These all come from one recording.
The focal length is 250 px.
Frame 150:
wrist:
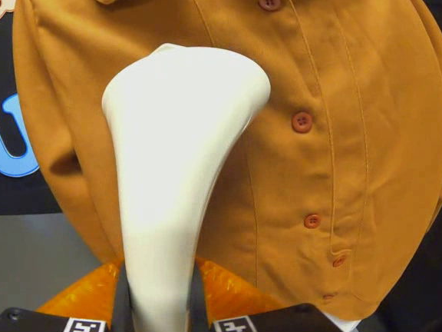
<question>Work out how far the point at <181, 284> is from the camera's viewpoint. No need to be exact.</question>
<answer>Approximately 4 inches.</answer>
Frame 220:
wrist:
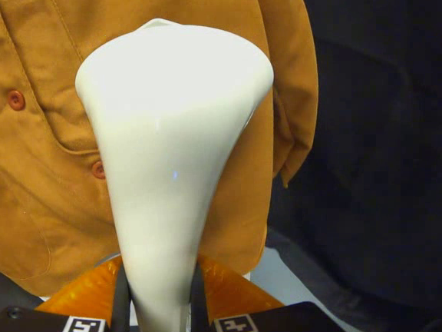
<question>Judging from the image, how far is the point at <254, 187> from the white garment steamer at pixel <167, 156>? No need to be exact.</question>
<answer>Approximately 5 inches.</answer>
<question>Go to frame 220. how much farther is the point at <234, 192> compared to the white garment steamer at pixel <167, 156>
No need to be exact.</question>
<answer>Approximately 4 inches.</answer>
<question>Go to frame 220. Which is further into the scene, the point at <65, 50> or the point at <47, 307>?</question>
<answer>The point at <65, 50>.</answer>
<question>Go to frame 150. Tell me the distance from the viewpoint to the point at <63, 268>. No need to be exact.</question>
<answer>Approximately 11 inches.</answer>
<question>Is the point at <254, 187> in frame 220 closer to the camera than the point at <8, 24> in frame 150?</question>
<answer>Yes.</answer>
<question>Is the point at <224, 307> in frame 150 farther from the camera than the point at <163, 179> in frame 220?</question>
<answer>No.</answer>
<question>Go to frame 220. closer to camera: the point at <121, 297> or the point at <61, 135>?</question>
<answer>The point at <121, 297>.</answer>
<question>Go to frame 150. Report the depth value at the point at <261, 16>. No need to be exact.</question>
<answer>Approximately 6 inches.</answer>
